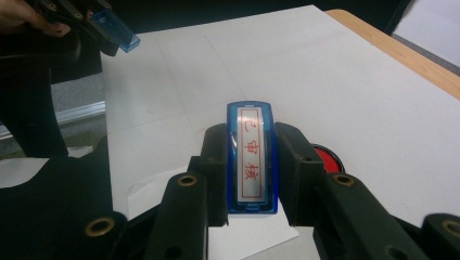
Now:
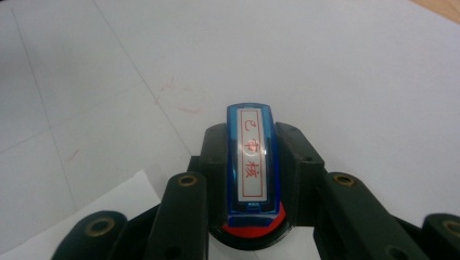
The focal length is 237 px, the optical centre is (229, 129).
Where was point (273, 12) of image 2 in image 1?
[332, 71]
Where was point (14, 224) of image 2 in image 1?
[168, 160]
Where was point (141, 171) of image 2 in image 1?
hidden
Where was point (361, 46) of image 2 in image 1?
[391, 102]
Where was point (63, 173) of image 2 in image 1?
[195, 139]
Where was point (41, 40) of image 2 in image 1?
[176, 60]
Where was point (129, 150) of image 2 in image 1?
hidden
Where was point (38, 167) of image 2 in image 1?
[179, 132]
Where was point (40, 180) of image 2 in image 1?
[181, 140]
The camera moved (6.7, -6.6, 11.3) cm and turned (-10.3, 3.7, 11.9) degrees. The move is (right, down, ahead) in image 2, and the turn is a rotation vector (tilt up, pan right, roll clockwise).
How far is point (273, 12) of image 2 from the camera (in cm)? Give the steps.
Same point in image 1: (332, 71)
Lens distortion: small
Without the rotation = (332, 71) rotated by (10.3, -3.7, -11.9) degrees = (302, 6)
Parallax in x = 302 - 273 = 29 px
Pixels from centre = 302 - 229 = 73 px
Depth = (focal length × move right - pixels from centre × move ahead) / parallax = (237 × 6.7 - 73 × 11.3) / 29 = (1587.9 - 824.9) / 29 = 763 / 29 = 26.3 cm
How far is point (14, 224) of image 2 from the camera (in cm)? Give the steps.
Same point in image 1: (168, 160)
Lens distortion: small
Without the rotation = (168, 160) rotated by (10.3, -3.7, -11.9) degrees = (156, 131)
Parallax in x = 156 - 14 = 142 px
Pixels from centre = 156 - 229 = -73 px
Depth = (focal length × move right - pixels from centre × move ahead) / parallax = (237 × 6.7 - (-73) × 11.3) / 142 = (1587.9 - (-824.9)) / 142 = 2412.8 / 142 = 17.0 cm
